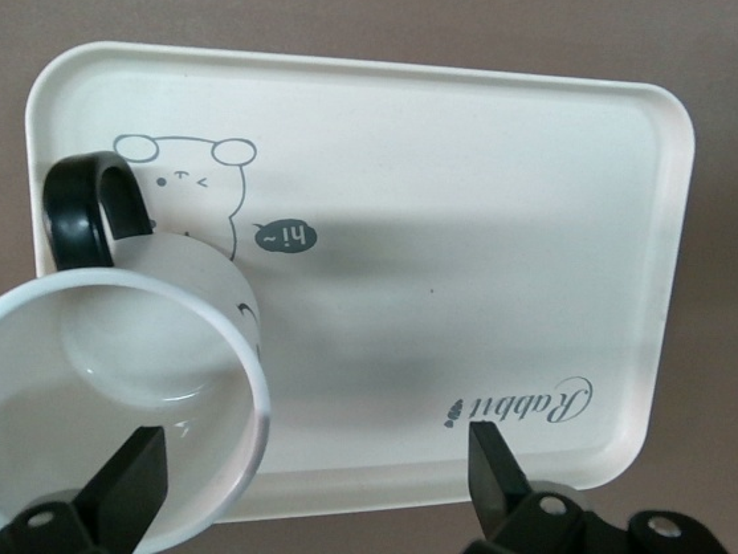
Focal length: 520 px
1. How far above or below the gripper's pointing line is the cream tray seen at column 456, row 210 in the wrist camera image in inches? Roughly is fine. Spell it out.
Up by three inches.
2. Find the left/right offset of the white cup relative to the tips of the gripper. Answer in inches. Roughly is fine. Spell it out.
Left by four inches.
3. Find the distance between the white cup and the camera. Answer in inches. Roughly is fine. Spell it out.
Eight inches.
